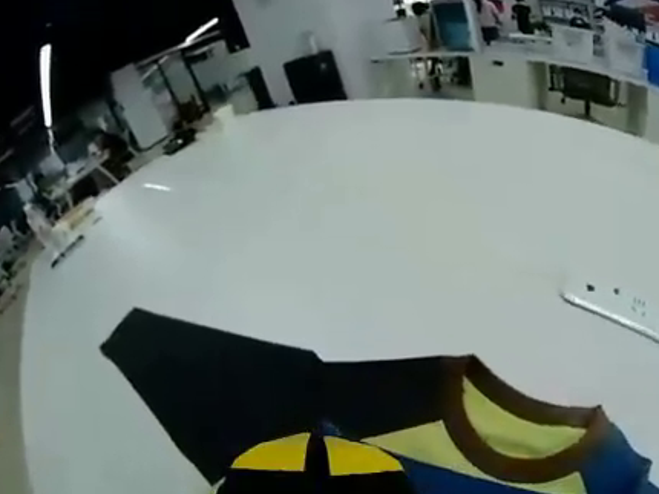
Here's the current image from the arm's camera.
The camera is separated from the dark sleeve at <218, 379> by 0.282 m.
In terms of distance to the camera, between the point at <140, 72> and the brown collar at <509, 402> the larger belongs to the point at <140, 72>.
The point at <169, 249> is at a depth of 0.536 m.
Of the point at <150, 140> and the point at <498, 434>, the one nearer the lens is the point at <498, 434>.
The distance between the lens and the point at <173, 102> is 4.936 m.
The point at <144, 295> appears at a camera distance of 0.444 m.
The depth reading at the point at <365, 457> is 0.084 m.
